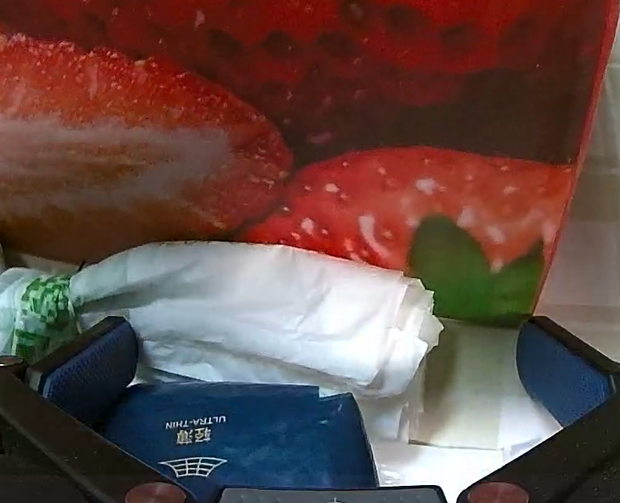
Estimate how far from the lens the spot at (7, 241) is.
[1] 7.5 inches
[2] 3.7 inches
[1]
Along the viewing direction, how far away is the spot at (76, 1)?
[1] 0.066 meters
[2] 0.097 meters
[2]
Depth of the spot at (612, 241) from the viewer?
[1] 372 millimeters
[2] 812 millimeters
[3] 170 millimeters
[3]
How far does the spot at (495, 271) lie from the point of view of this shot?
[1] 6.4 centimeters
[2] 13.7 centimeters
[2]
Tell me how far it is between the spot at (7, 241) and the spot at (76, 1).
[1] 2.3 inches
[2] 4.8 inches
[2]
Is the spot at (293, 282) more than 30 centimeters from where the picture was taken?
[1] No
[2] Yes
[1]
